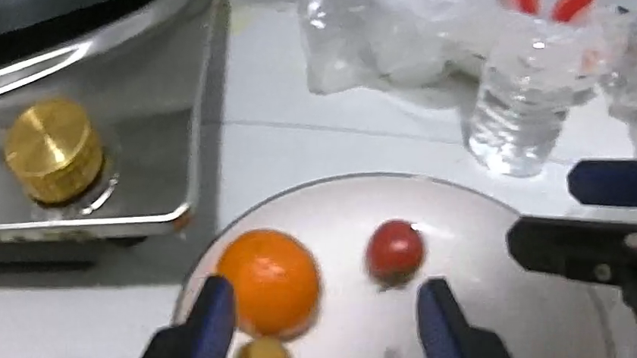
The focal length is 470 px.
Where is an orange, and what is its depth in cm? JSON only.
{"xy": [268, 267], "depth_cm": 17.1}
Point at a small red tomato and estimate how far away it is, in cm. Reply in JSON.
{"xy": [394, 250], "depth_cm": 20.8}
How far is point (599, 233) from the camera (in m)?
0.119
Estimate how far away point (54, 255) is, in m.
0.215
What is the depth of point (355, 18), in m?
0.334
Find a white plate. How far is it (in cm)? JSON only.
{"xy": [546, 318], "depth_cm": 18.9}
